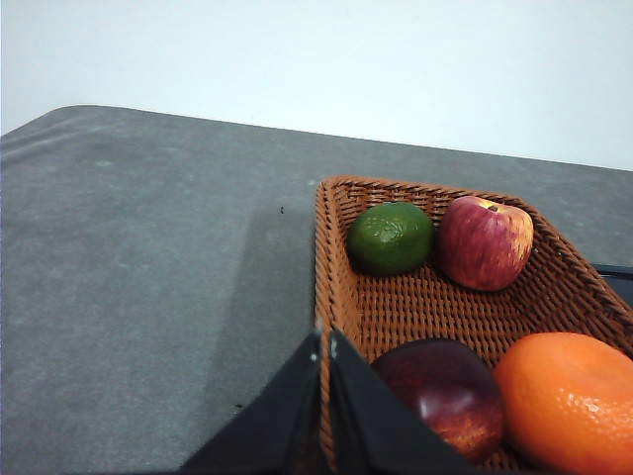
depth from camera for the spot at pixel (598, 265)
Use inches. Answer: 17.7 in.
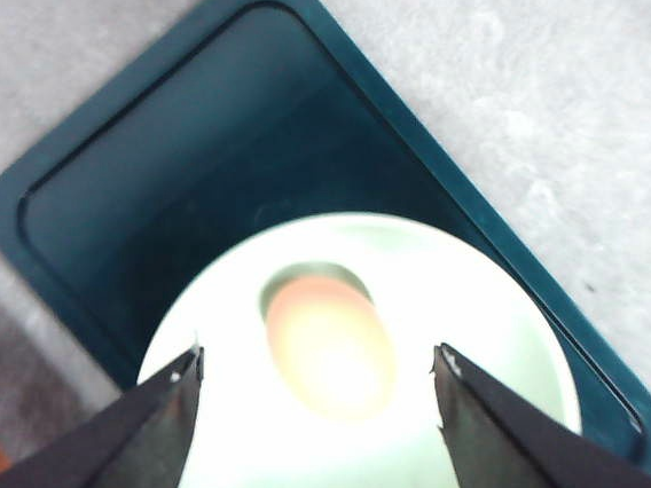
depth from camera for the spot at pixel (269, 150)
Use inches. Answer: 8.5 in.
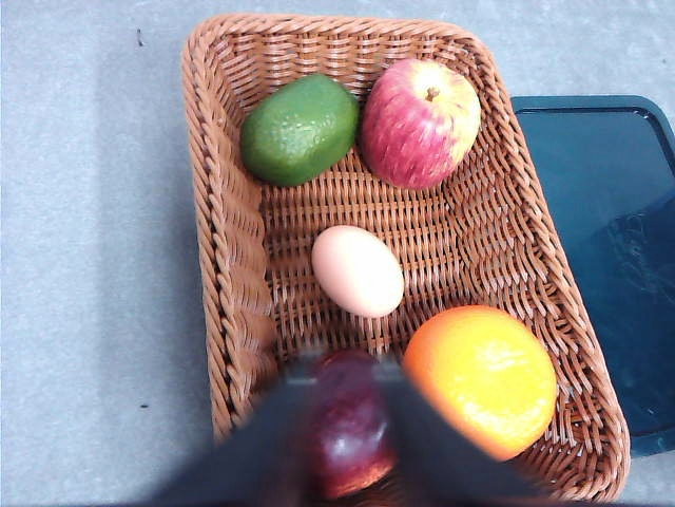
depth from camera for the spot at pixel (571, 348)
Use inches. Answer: 10.3 in.
